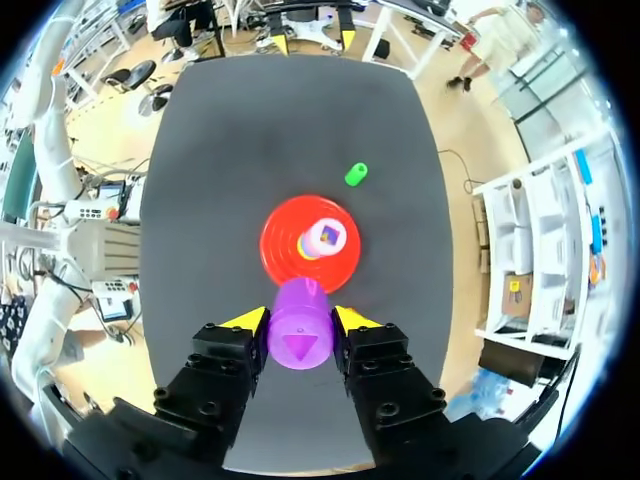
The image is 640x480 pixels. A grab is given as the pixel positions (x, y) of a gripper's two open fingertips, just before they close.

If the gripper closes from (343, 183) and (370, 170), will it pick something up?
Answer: Yes

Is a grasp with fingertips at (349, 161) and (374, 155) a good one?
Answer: No

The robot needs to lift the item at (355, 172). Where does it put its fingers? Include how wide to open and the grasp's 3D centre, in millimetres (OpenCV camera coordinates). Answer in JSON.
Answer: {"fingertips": [[345, 168], [365, 184]], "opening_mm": 46, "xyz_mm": [86, -104, 367]}

